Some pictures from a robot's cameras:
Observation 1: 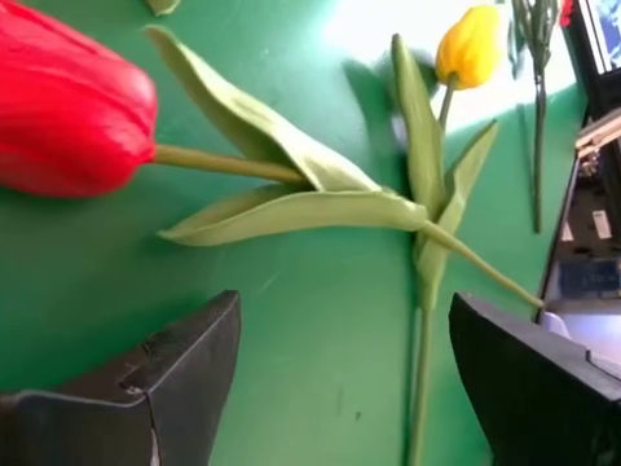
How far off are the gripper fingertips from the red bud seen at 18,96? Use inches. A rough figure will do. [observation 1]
3
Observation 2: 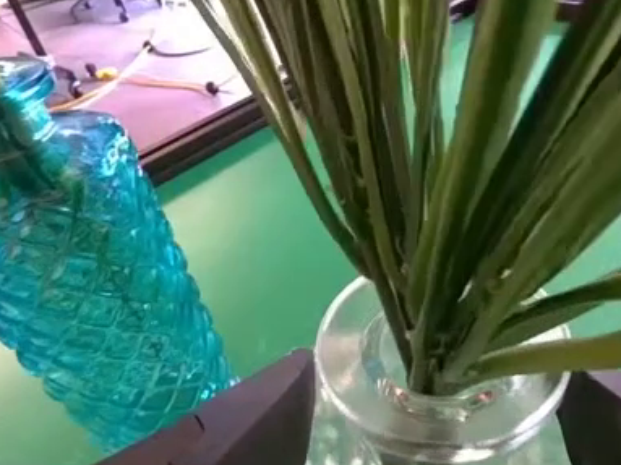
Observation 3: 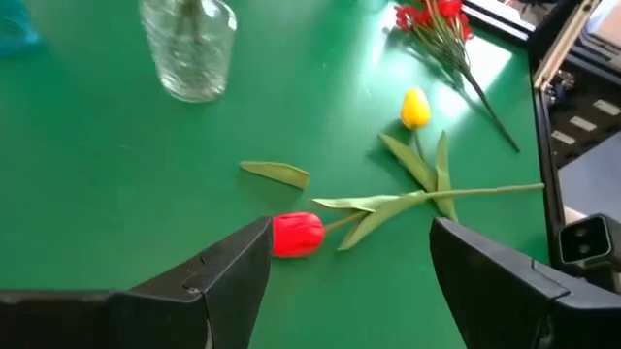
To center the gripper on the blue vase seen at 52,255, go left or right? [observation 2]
left
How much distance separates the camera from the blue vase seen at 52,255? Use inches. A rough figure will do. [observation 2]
5
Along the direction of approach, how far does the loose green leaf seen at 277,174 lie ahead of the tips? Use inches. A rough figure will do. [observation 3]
7
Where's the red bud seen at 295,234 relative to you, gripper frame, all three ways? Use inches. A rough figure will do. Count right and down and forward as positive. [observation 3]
[-1, 3, 4]
